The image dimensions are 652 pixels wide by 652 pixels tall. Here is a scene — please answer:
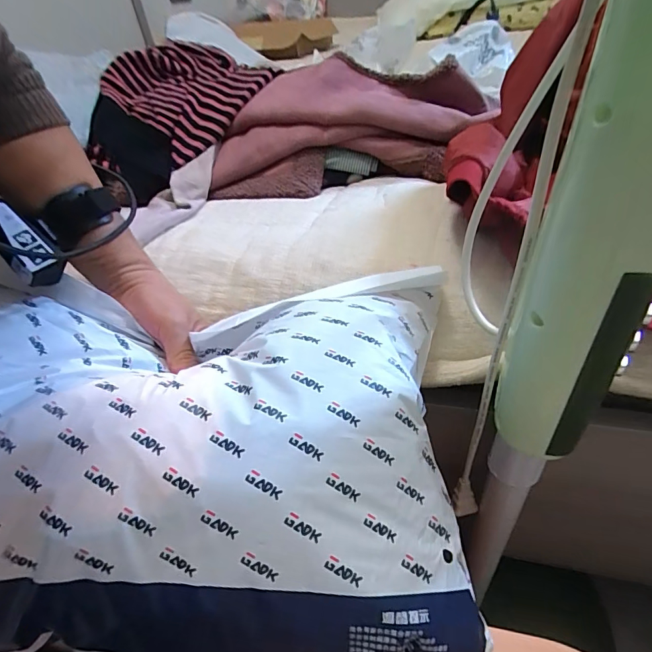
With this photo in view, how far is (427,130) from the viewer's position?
1.927 feet

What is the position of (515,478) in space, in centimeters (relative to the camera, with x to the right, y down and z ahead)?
(16.3, 13.1, 35.4)

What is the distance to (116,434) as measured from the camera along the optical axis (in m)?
0.225

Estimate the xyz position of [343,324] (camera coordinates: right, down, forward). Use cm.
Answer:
(1.3, -0.1, 29.6)

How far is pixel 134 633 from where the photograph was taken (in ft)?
0.725

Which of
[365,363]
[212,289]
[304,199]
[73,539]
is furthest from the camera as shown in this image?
[304,199]

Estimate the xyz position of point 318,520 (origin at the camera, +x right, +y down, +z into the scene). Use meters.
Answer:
(-0.004, 0.099, 0.211)

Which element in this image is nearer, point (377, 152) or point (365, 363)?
point (365, 363)

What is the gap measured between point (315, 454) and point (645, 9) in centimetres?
23.1

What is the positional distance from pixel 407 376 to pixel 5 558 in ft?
0.797

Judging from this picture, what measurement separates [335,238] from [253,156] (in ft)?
0.807

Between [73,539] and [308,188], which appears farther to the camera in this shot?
[308,188]

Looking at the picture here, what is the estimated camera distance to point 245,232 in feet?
1.673

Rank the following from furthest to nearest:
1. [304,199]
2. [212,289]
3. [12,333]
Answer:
[304,199] > [212,289] > [12,333]

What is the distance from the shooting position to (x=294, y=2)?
7.340 feet

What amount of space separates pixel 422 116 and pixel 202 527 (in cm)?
57.9

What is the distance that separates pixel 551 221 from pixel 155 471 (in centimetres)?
24.1

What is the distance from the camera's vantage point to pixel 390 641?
0.203 metres

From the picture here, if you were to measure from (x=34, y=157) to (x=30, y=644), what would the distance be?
34.3cm

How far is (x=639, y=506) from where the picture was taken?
0.427 meters

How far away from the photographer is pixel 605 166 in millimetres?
187

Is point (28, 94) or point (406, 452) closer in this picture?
point (406, 452)

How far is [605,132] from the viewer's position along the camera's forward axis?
6.97 inches
